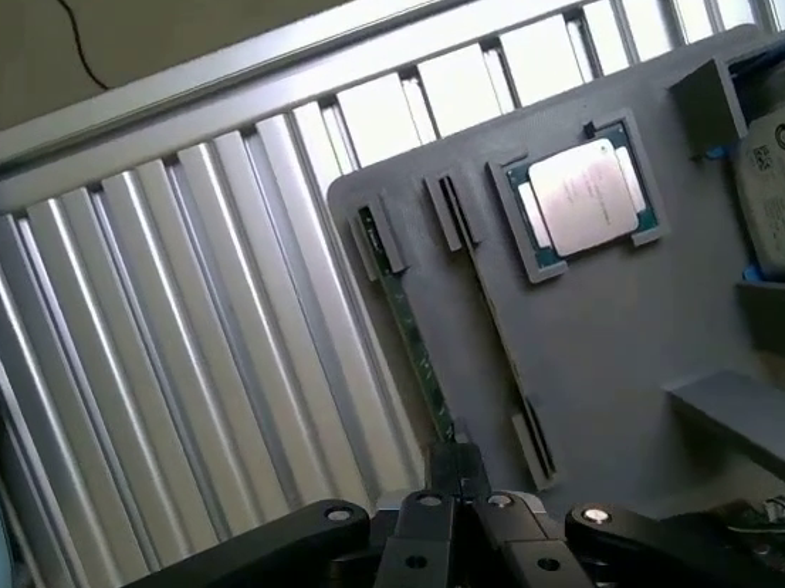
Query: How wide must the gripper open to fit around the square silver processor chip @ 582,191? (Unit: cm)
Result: Probably around 3.8 cm.
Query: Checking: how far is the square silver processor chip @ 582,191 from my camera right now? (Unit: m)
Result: 0.238 m, roughly.
